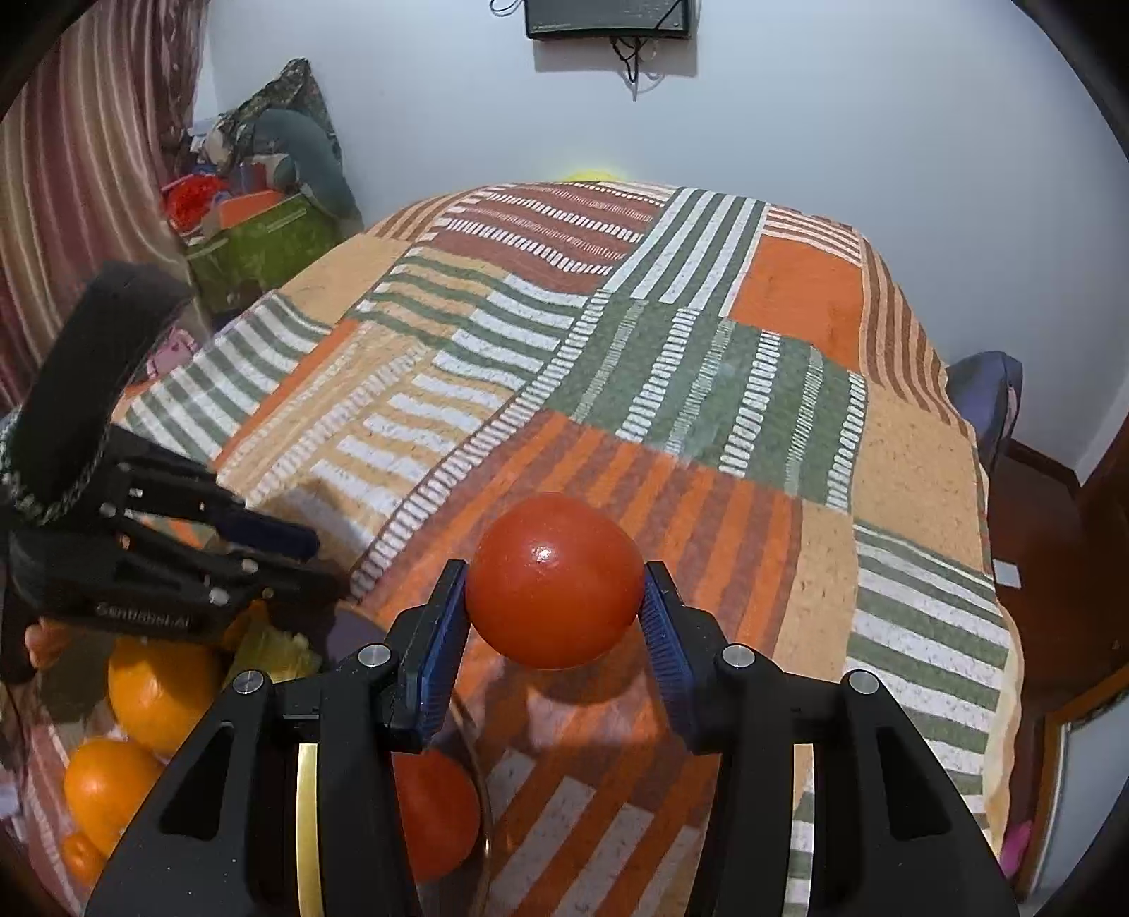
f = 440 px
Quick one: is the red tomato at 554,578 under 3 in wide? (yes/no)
yes
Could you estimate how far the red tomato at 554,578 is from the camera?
3.8 in
